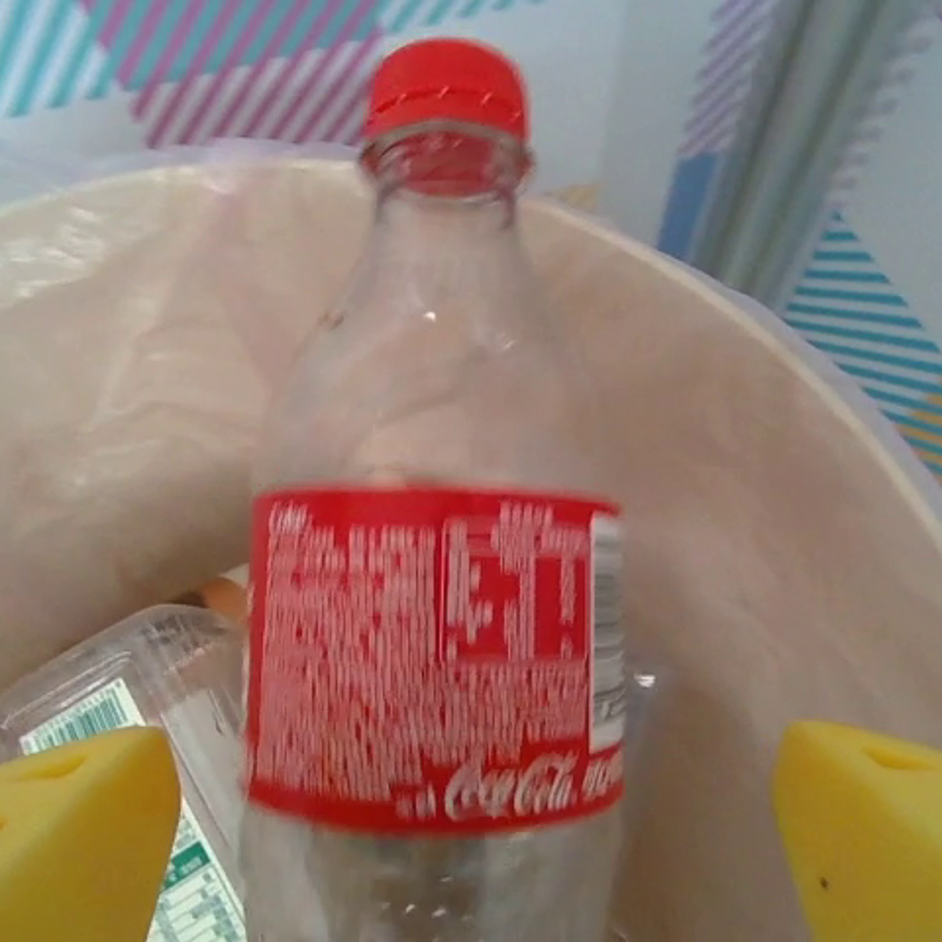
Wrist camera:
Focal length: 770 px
In image pixel coordinates, with x growing rightward, does the white-green label at (201, 911) have a larger x value than the red-capped bottle at (436, 681)?
No
If you reflected this image in a mirror held along its side edge, would the reflection show the red-capped bottle at (436, 681) to the left or right of the white-green label at (201, 911)?
Left
Using screen coordinates where y increases downward, is the dy needed to move a cursor from the white-green label at (201, 911) to the red-capped bottle at (436, 681) negative or positive?
Negative
